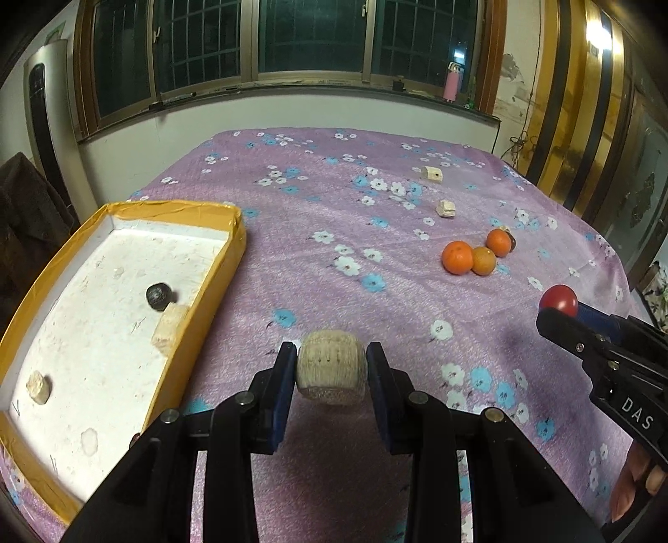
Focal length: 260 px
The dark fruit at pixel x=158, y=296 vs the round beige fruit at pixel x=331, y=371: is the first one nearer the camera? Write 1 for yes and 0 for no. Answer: 0
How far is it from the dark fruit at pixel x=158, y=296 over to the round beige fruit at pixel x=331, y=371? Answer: 0.161 meters
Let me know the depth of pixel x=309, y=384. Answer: 0.099 meters
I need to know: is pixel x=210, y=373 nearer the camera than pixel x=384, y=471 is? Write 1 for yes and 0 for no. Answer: 0
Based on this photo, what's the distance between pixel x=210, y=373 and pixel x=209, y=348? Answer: 0.020 meters
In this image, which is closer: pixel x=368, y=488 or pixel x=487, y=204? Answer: pixel x=368, y=488
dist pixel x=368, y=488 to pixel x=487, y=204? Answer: 0.399 meters
